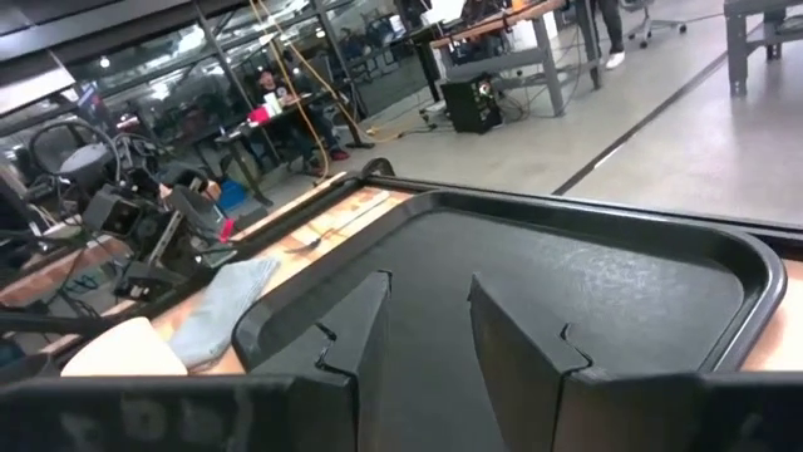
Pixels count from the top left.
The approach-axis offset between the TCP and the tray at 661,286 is 19 centimetres.
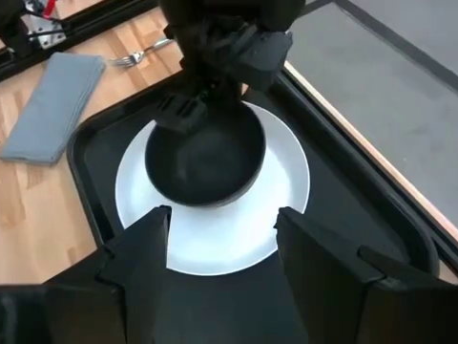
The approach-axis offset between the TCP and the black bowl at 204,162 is 31 centimetres.
